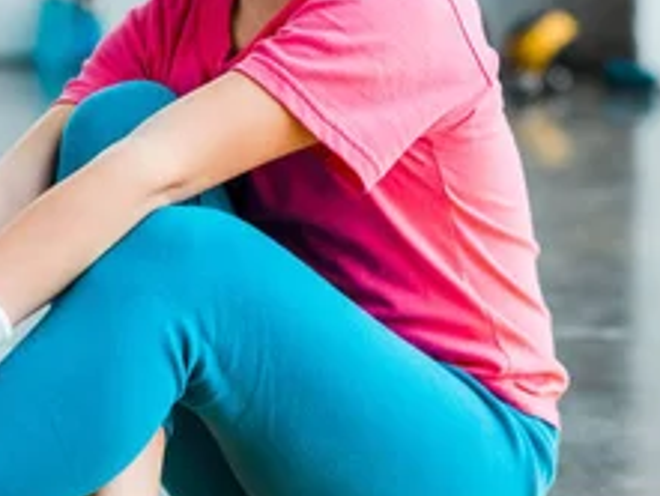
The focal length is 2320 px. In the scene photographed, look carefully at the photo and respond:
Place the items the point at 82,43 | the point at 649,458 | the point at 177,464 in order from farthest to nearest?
the point at 82,43 → the point at 649,458 → the point at 177,464

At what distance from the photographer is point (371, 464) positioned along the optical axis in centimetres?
167

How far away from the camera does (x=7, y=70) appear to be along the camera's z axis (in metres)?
6.74

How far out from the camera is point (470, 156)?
5.68 ft

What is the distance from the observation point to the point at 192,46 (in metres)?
1.81

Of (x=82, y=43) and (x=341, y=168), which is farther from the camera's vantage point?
(x=82, y=43)

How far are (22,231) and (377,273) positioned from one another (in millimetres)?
310

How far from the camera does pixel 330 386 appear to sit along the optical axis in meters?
1.62

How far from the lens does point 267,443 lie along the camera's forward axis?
5.41ft

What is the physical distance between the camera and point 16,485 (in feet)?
5.03

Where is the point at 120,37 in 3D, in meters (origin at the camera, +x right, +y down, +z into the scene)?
(-0.17, -0.17, 1.86)

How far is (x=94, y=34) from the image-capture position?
6.53 meters

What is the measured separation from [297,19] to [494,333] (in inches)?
12.0

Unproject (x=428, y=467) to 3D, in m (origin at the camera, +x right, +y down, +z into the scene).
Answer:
(0.07, 0.16, 1.70)

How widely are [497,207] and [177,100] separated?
0.28 m

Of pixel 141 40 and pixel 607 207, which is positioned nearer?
pixel 141 40

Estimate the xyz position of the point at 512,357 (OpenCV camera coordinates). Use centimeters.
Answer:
(14, 8, 177)

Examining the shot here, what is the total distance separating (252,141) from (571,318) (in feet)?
5.40

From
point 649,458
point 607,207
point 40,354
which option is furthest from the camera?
point 607,207

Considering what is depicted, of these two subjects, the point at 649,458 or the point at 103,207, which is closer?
the point at 103,207

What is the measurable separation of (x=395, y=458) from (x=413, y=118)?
0.81 feet

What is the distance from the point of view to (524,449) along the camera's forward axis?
1773mm

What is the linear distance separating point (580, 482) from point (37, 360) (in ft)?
2.96
